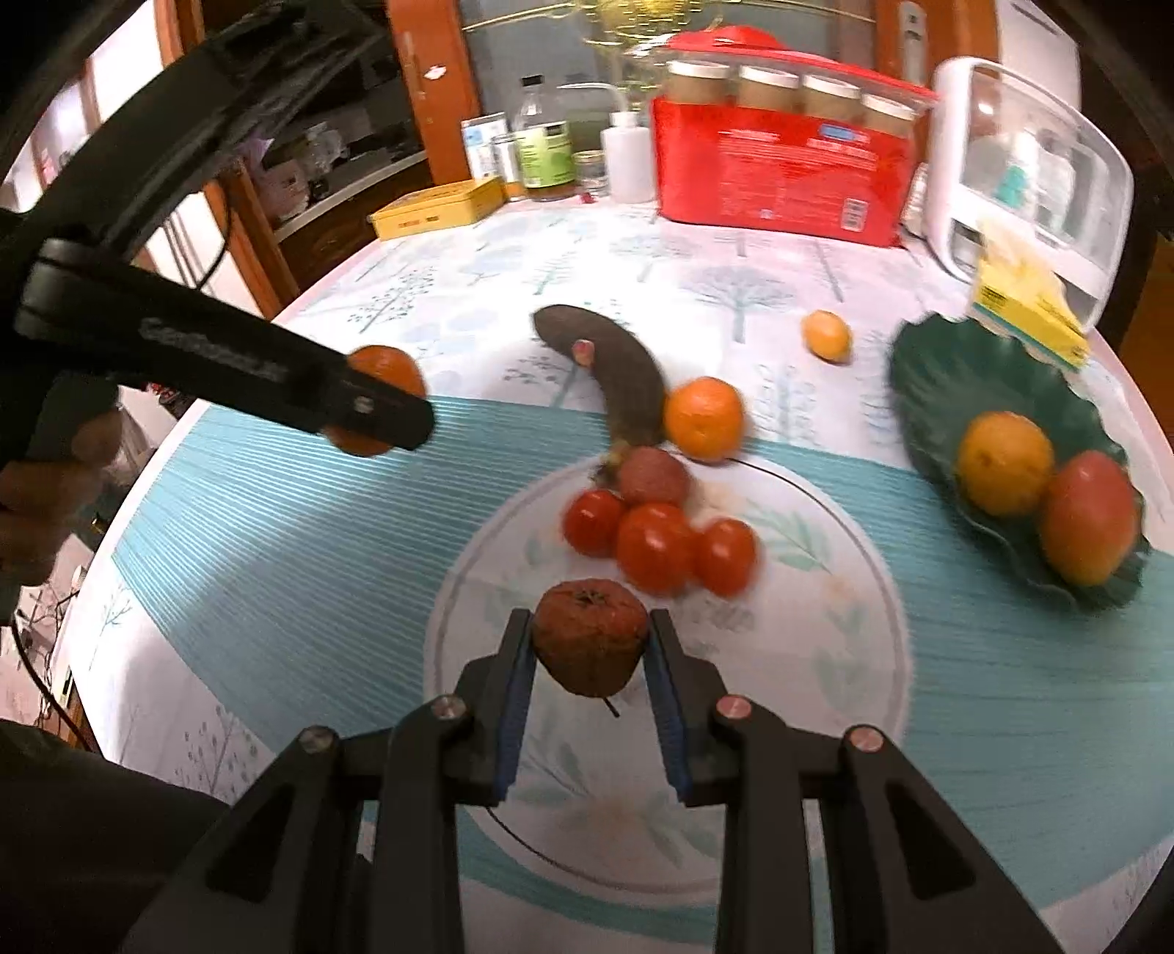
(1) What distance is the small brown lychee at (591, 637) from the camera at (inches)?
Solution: 3.9 inches.
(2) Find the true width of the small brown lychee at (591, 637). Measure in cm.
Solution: 2.8 centimetres.
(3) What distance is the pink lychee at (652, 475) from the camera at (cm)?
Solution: 17.9 centimetres.
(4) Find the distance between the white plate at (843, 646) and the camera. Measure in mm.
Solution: 153 millimetres.
